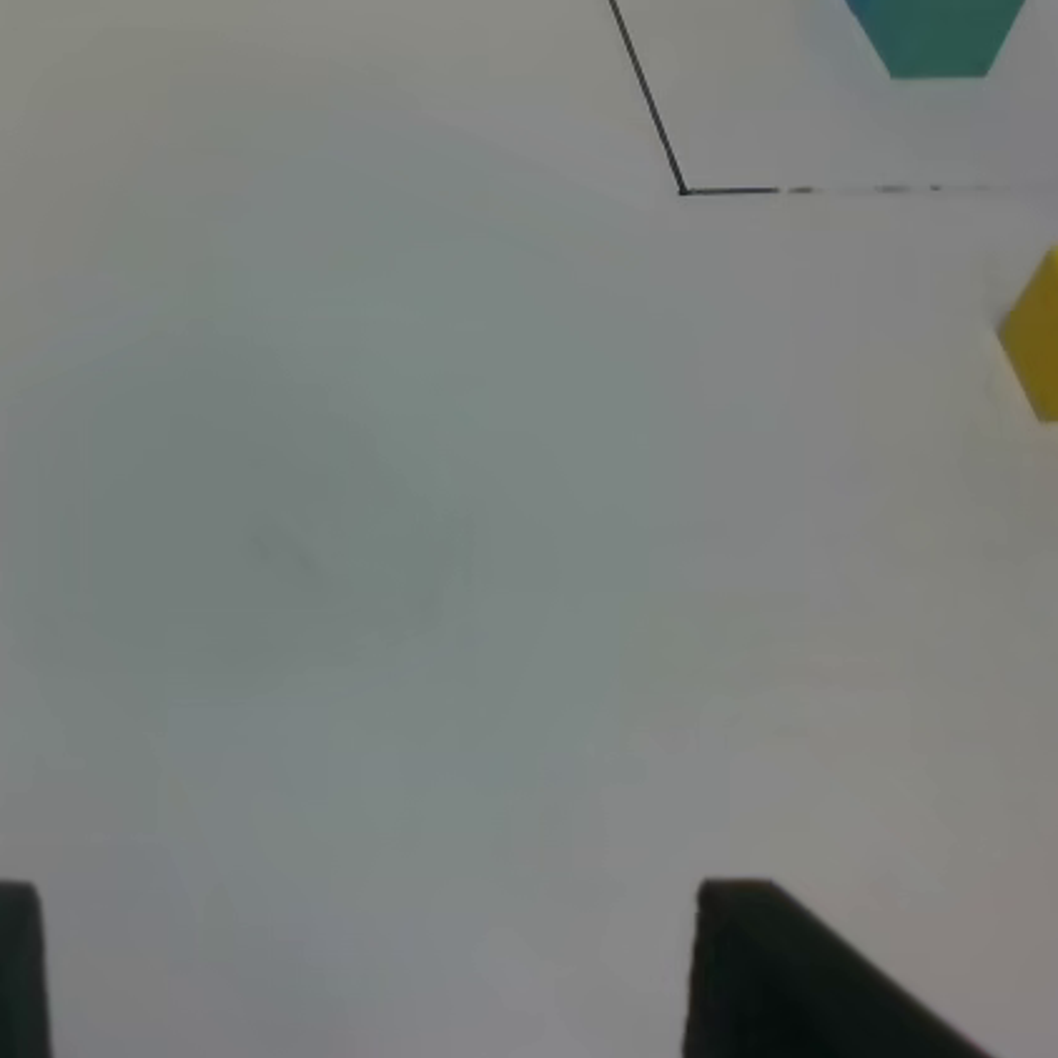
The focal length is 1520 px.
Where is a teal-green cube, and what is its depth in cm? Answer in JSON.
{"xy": [938, 13], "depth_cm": 57.0}
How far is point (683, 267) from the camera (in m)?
0.52
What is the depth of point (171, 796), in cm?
38.3
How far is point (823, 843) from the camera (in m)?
0.39
